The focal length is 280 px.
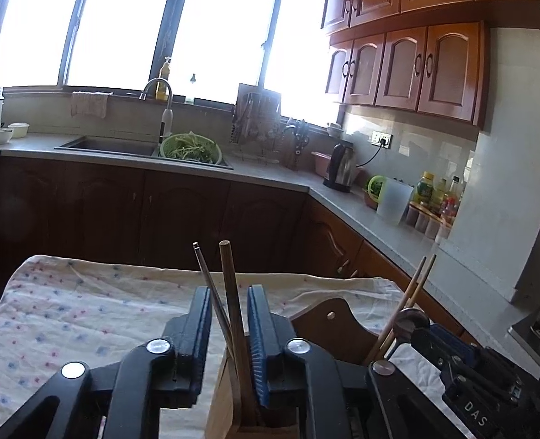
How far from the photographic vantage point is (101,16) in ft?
4.017

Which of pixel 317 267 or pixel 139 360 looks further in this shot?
pixel 317 267

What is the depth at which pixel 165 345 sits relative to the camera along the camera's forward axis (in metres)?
0.075

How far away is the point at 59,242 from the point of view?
999mm

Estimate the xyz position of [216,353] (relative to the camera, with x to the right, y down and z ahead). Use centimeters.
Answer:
(-6.5, 17.4, 33.4)

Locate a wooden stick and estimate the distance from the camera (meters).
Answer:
(235, 324), 0.124 meters

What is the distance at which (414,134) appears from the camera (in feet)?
4.389

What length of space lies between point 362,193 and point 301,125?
51.9 centimetres

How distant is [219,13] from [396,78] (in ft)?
3.914

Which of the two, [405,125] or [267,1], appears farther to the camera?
[267,1]

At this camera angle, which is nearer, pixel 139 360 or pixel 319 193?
pixel 139 360

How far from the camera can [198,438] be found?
0.702 feet

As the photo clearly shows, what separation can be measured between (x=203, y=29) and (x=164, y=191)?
46.43 inches

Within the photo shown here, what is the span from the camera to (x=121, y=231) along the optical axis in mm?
1084

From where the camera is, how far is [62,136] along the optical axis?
3.815 feet

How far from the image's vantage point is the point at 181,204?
3.702ft

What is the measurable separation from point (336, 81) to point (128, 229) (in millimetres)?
1442

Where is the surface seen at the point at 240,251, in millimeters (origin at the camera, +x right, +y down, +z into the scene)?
(-135, 149, 1297)
